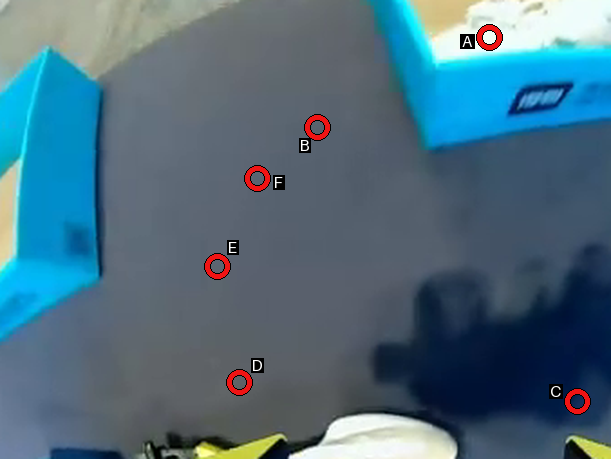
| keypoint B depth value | 40 centimetres |
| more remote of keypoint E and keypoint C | keypoint E |
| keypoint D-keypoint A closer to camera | keypoint A |
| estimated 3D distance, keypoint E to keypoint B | 17 centimetres |
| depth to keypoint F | 40 centimetres |
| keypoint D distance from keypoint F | 21 centimetres |
